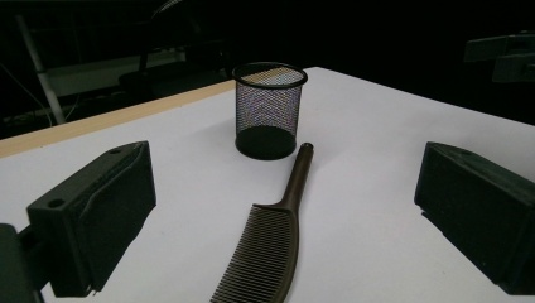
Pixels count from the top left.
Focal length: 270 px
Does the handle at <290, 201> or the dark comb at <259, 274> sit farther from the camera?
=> handle
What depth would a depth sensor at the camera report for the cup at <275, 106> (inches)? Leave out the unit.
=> 12.2
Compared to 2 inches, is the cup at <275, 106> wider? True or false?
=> True
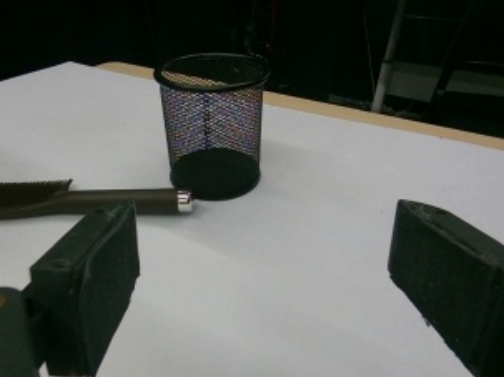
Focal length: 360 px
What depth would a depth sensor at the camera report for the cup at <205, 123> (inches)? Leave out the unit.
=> 10.4
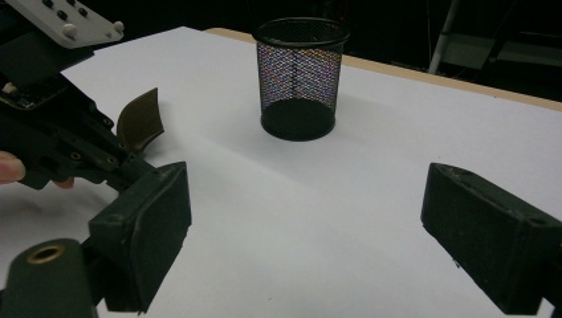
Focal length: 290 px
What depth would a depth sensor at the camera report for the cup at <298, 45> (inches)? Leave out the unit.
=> 9.1
